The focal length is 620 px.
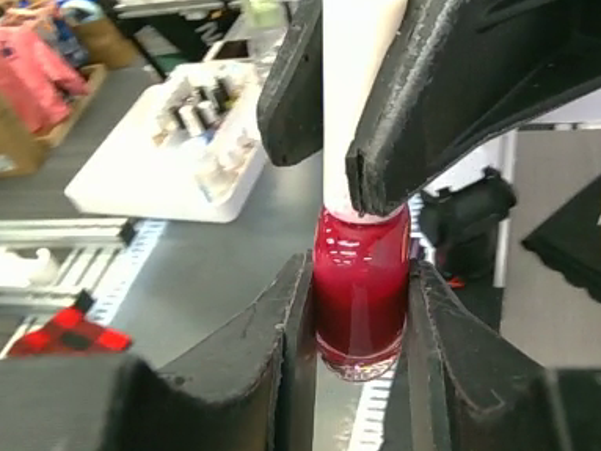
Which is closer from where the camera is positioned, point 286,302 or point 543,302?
point 286,302

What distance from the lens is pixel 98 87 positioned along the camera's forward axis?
9.778ft

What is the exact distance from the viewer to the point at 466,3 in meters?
0.093

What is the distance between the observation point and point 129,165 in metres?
0.923

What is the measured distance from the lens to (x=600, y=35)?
0.406 ft

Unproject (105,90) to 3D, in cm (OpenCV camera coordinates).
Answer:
(-89.5, -63.0, 295.3)

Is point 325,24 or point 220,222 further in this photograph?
point 220,222

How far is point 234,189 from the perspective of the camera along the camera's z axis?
824 millimetres

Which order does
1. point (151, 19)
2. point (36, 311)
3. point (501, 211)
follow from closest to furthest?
1. point (501, 211)
2. point (36, 311)
3. point (151, 19)

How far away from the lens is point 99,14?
9.599ft

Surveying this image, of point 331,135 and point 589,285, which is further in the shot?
point 589,285

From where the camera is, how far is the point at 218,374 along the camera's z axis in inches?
3.08

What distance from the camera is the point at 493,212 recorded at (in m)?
0.567

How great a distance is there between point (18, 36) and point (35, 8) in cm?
26.2

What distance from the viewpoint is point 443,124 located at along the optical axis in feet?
0.339

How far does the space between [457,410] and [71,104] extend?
2994 millimetres

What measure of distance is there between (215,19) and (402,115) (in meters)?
1.463

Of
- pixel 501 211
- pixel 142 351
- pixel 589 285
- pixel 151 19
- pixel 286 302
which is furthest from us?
pixel 151 19

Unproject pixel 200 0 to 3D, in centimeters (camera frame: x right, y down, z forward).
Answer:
(-21.5, -48.5, 133.8)

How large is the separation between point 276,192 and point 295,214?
0.058m

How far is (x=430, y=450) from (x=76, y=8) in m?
3.170

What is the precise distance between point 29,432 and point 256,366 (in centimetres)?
4.8

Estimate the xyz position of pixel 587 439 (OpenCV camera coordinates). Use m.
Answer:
(0.018, 0.013, 0.036)
